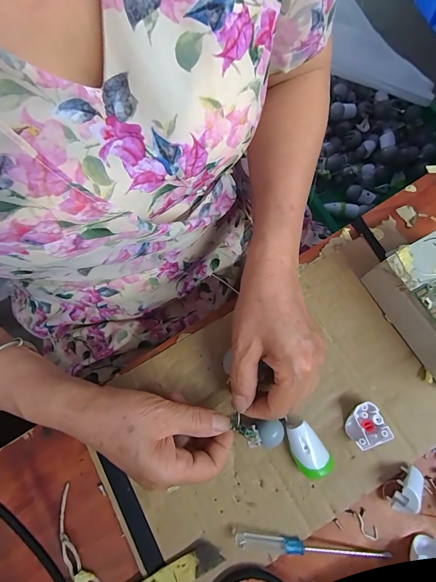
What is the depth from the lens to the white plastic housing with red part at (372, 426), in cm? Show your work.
Opposite edges: (357, 405), (380, 445)
True size across the view: about 4.0 cm
Size in the image = sqrt((380 - 357)^2 + (445 - 405)^2) = 46 px
Focal length: about 310 px
Distance = focal length * true size / size in the image = 310 * 4.0 / 46 = 27.0 cm
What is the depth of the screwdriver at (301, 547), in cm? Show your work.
Opposite edges: (235, 540), (392, 555)
True size across the view: about 12.7 cm
Size in the image = sqrt((392 - 235)^2 + (555 - 540)^2) = 158 px
Distance = focal length * true size / size in the image = 310 * 12.7 / 158 = 24.9 cm
